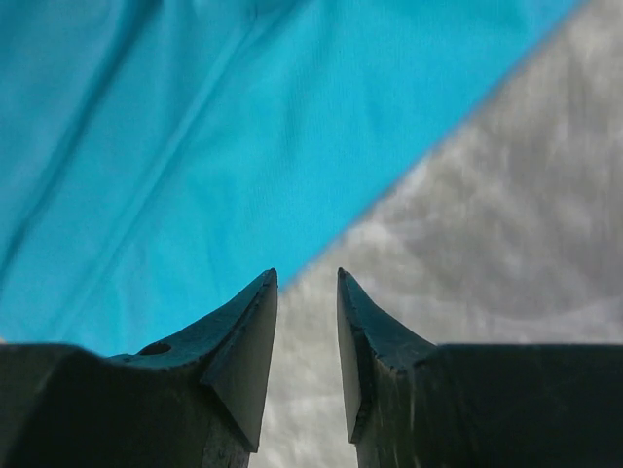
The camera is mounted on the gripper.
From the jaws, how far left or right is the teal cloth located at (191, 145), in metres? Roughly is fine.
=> 0.07 metres to the left
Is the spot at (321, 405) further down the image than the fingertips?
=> yes
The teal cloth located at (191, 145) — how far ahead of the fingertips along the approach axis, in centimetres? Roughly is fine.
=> 9 centimetres
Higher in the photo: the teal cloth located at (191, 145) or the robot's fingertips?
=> the teal cloth located at (191, 145)
